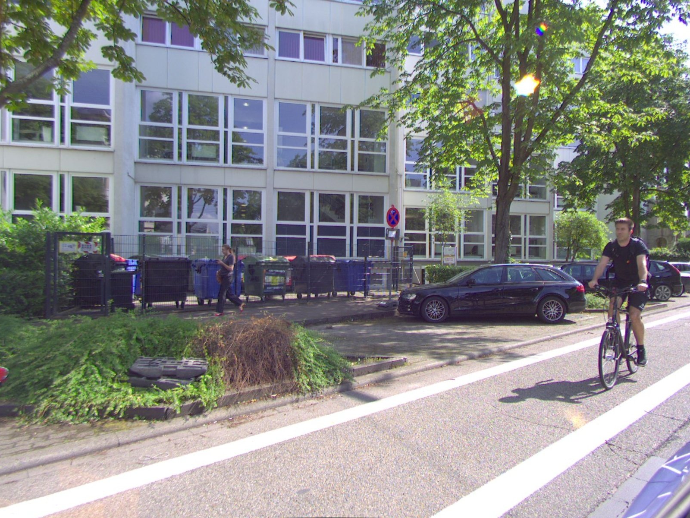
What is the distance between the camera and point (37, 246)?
984cm

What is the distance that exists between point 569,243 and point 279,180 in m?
21.8

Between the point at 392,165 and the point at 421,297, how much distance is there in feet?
32.7

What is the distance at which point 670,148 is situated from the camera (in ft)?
64.5

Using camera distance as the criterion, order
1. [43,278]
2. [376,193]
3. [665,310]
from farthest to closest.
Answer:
1. [376,193]
2. [665,310]
3. [43,278]

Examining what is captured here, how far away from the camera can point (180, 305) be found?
11.8 m

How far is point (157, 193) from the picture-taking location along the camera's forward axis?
65.8ft

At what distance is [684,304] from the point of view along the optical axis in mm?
14870

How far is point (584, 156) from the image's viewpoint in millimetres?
22989

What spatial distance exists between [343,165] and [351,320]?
9823mm

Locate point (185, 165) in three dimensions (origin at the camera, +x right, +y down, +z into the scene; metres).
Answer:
(-6.45, -3.66, 17.12)

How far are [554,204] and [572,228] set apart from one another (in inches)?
110

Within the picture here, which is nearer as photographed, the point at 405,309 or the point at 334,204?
the point at 405,309

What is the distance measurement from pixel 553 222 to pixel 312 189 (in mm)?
21909

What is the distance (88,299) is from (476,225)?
21228 mm

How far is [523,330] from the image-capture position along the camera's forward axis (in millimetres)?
9125

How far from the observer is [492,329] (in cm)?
923

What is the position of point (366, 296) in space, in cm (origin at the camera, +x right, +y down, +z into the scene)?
(77, 129, 1536)

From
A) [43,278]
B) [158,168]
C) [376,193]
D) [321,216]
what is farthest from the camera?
[321,216]

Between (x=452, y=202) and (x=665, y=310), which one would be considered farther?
(x=452, y=202)

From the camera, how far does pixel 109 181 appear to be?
589 inches

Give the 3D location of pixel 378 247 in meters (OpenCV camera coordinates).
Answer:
(1.50, -0.47, 19.29)
